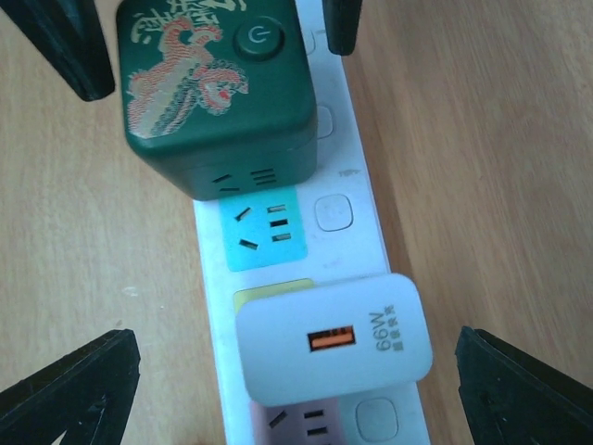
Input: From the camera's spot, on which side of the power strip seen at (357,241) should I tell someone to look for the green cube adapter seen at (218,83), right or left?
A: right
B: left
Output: B: left
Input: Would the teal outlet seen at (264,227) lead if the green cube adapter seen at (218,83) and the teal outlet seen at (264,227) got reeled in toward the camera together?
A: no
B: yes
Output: A: no
